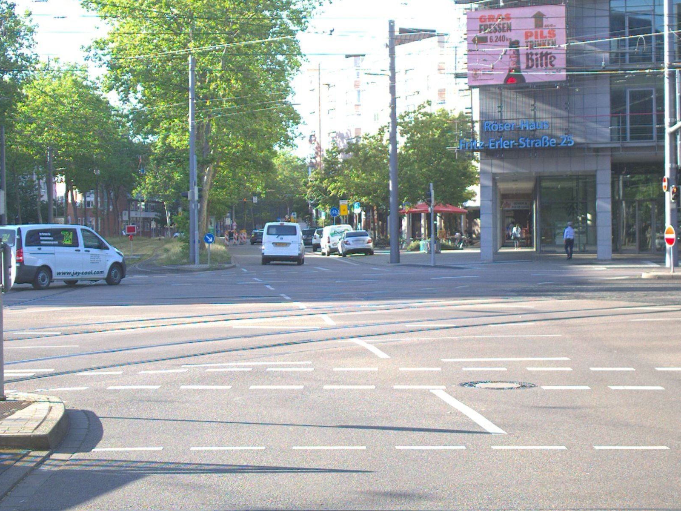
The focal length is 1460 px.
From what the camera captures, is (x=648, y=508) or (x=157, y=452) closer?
(x=648, y=508)

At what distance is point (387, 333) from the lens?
21.8 metres

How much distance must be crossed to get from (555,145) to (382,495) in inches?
2162

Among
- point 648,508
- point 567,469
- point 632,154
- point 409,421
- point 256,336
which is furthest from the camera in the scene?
point 632,154

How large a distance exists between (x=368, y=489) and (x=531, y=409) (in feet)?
14.4

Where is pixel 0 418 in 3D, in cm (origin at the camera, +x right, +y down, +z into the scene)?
(-261, 125, 1120)

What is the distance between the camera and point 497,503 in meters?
8.32

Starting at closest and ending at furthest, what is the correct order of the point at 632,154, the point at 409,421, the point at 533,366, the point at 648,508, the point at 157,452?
the point at 648,508
the point at 157,452
the point at 409,421
the point at 533,366
the point at 632,154

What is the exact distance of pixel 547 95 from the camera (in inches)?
2485

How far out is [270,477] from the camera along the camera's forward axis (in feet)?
30.0

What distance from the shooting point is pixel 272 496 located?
28.0 ft

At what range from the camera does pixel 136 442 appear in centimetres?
1066

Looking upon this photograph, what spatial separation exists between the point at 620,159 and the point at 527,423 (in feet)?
171

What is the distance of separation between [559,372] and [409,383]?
1.95 m

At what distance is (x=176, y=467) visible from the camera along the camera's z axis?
958cm

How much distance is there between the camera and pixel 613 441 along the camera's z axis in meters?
10.8

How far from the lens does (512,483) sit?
9.04 metres

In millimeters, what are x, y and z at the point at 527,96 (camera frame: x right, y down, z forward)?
(8223, -6954, 64120)

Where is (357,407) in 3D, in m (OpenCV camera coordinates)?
(0.15, 1.32, 12.80)

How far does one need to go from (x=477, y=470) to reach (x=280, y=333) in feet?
41.2

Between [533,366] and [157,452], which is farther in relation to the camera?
[533,366]

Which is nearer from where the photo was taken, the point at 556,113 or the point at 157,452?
the point at 157,452

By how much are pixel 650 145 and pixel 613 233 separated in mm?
4075
